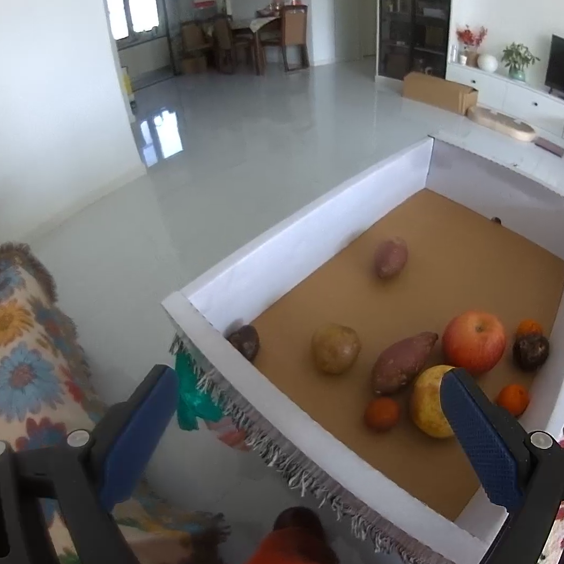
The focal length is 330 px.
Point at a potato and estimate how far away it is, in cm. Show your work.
Position in the image: (336, 349)
Edges: (335, 324), (335, 375)
Size in the image = 375 - 324 = 51 px
True size: about 4.9 cm
Distance = focal length * true size / size in the image = 330 * 4.9 / 51 = 31.7 cm
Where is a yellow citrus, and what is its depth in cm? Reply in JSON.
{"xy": [430, 402], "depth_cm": 24.3}
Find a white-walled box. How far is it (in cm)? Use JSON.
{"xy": [306, 238], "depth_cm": 36.0}
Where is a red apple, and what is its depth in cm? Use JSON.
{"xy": [474, 342], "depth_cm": 27.6}
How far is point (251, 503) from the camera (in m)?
0.66
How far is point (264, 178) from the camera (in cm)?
165.8
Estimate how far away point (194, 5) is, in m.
3.70
